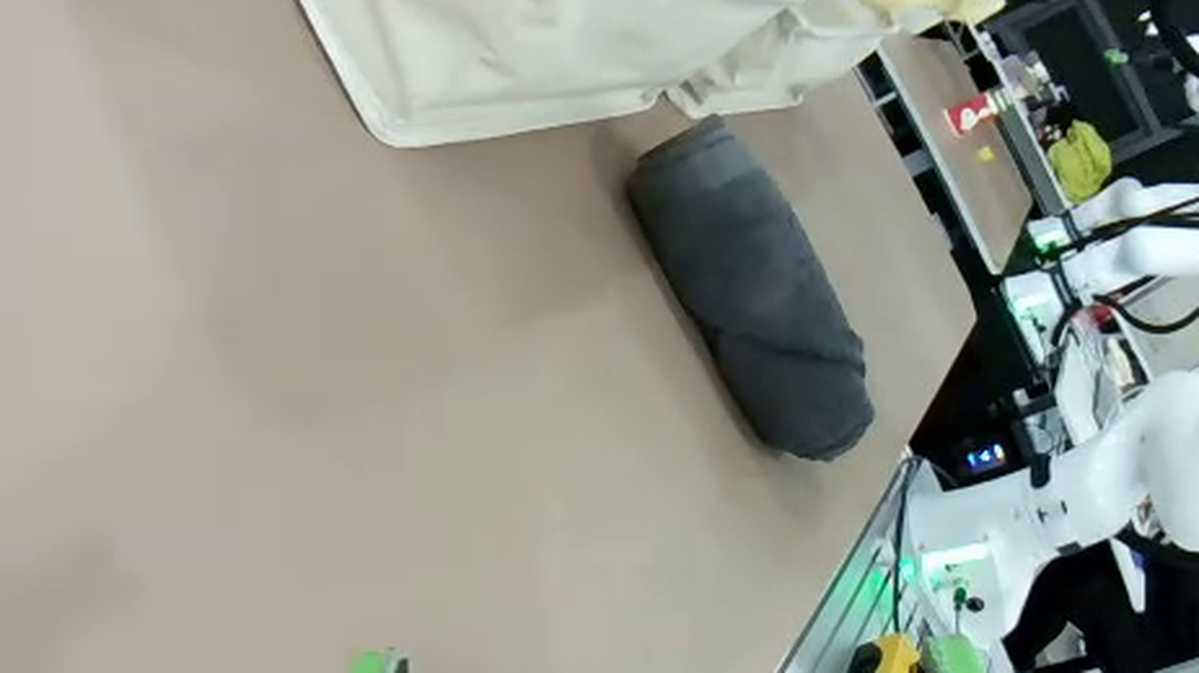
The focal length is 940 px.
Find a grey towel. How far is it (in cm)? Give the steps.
Position in the image: (752, 288)
Edges: (671, 142), (843, 452)
Span in pixels = √((843 − 671)² + (452 − 142)²) = 355 px
Physical span ≈ 20.4 cm
Distance from the camera = focal length × physical span ÷ span in pixels = 940 × 20.4 ÷ 355 = 54.0 cm
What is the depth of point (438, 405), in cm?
37.0
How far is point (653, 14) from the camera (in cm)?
40.9
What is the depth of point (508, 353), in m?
0.415
